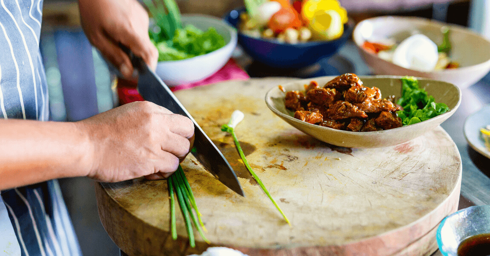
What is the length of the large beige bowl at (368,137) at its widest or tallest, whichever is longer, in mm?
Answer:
It's 210 millimetres long.
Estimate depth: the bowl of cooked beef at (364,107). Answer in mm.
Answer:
I'd say 493 millimetres.
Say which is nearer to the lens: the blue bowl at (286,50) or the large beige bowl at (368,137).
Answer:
The large beige bowl is nearer the lens.
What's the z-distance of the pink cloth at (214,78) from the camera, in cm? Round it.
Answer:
Maybe 81 centimetres.
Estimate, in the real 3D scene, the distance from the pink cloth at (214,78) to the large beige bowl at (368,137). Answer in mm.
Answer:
It comes to 411 millimetres.
